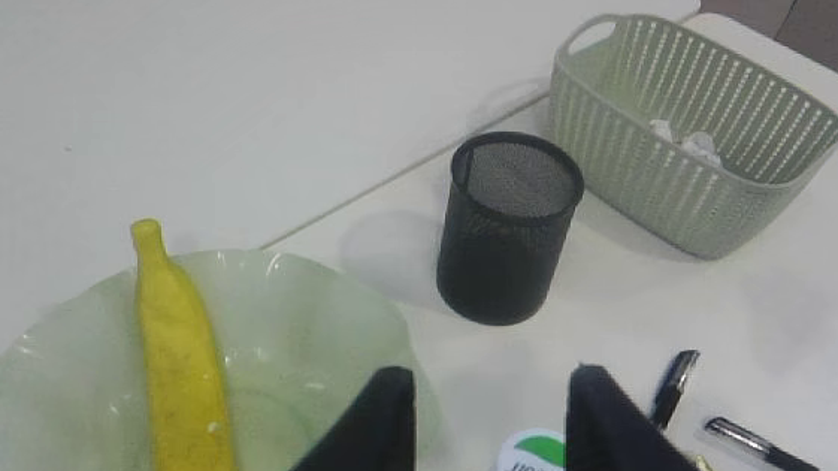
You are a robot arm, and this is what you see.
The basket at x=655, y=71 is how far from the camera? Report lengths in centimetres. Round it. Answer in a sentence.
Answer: The estimated depth of the basket at x=655, y=71 from the camera is 67 cm.
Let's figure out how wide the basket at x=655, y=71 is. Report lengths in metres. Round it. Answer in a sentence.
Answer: In reality, the basket at x=655, y=71 is 0.21 m wide.
